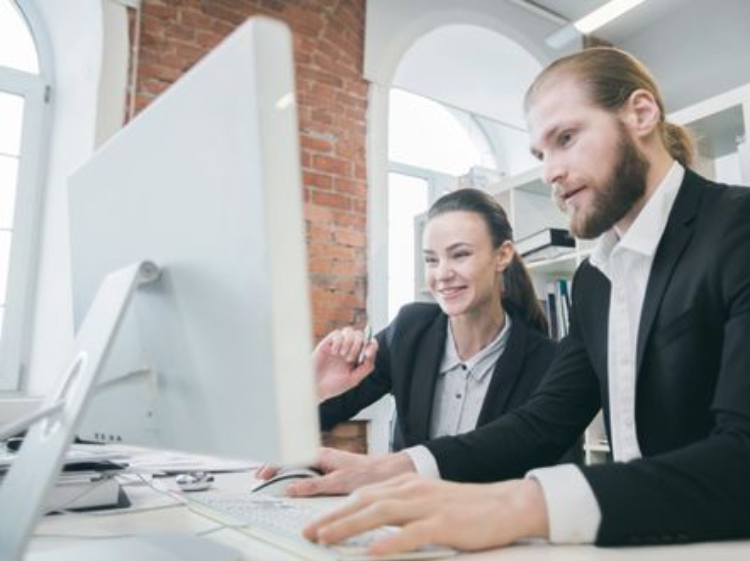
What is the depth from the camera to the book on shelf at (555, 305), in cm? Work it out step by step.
Opposite edges: (558, 278), (558, 341)
Physical size across the line of sight ≈ 26.9 cm
Apparent size = 341 - 278 = 63 px
Focal length ≈ 620 px
Depth = focal length * physical size / apparent size = 620 * 26.9 / 63 = 264.7 cm
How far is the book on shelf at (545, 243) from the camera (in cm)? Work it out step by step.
Opposite edges: (516, 248), (573, 237)
Physical size across the line of sight ≈ 25.5 cm
Apparent size = sqrt((573 - 516)^2 + (248 - 237)^2) = 58 px
Depth = focal length * physical size / apparent size = 620 * 25.5 / 58 = 272.6 cm
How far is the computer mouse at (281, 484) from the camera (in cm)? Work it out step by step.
Opposite edges: (251, 492), (319, 473)
Physical size across the line of sight ≈ 11.0 cm
Apparent size = sqrt((319 - 251)^2 + (492 - 473)^2) = 71 px
Depth = focal length * physical size / apparent size = 620 * 11.0 / 71 = 96.1 cm
